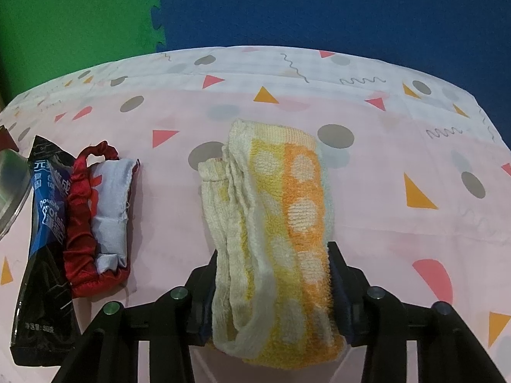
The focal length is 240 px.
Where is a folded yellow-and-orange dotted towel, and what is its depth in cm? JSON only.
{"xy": [279, 219], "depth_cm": 10.3}
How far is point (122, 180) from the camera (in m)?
0.13
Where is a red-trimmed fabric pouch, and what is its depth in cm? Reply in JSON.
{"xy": [98, 219], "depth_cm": 11.3}
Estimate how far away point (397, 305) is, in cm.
6.6
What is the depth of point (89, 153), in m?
0.14
